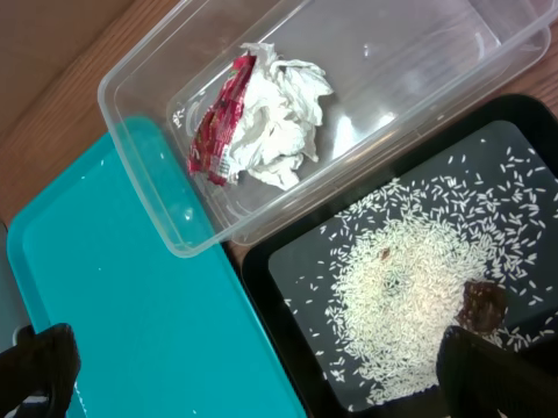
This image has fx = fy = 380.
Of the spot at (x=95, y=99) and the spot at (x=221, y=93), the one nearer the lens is the spot at (x=221, y=93).
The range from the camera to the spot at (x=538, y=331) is 299 millimeters.
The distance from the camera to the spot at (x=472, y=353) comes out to 83 millimeters.
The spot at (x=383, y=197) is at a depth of 342 millimeters.
